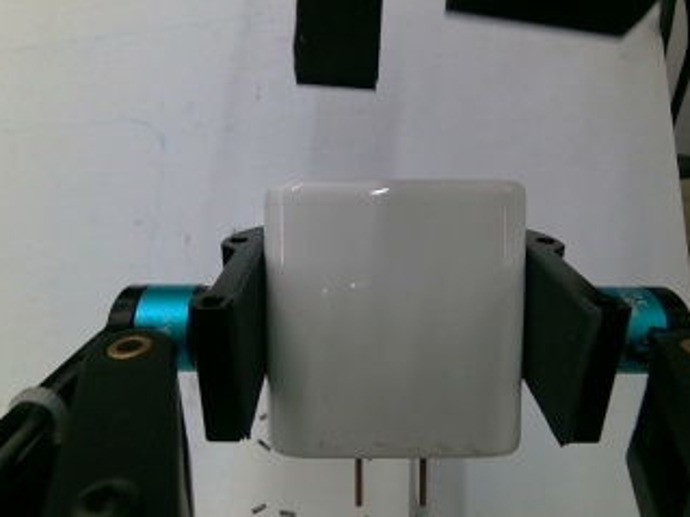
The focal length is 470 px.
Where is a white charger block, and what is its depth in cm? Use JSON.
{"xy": [394, 254], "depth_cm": 7.7}
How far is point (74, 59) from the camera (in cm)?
34.7
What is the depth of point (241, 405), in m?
0.07
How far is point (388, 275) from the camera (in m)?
0.08
